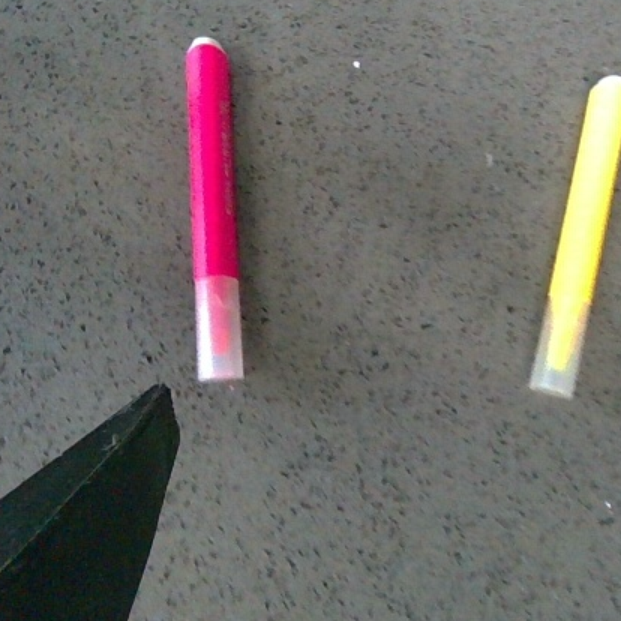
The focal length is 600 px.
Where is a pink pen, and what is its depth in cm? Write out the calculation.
Pixel: (207, 62)
Opposite edges: (190, 209), (234, 207)
Span in the image = sqrt((234 - 190)^2 + (209 - 207)^2) = 44 px
Physical span ≈ 1.5 cm
Depth = focal length * physical span / span in the image = 600 * 1.5 / 44 = 20.5 cm
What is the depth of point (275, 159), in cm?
23.2
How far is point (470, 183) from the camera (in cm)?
23.6
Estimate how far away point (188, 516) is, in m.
0.20
